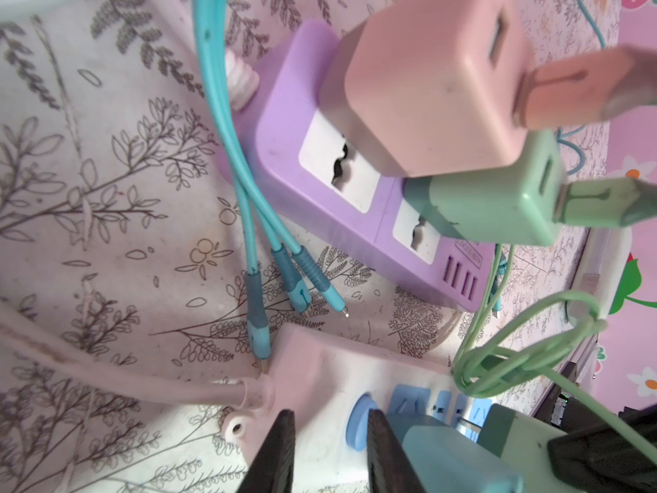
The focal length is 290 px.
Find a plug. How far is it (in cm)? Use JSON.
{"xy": [419, 89], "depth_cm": 6.5}
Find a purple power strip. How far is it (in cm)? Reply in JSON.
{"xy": [274, 121], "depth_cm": 8.2}
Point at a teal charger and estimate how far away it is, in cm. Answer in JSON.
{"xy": [497, 205], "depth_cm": 9.4}
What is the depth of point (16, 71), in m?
0.071
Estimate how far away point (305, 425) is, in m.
0.101
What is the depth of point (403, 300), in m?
0.180
